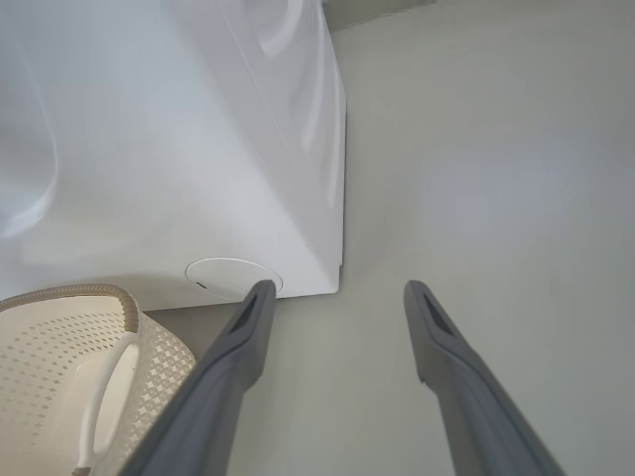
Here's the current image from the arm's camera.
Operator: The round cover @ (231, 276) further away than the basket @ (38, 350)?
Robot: No.
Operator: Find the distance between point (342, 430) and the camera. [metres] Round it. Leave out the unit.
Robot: 0.31
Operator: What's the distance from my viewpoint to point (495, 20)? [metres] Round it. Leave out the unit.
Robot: 0.65
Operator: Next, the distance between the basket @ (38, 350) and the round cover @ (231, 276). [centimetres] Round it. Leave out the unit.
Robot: 31
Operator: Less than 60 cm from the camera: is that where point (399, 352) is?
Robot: Yes.
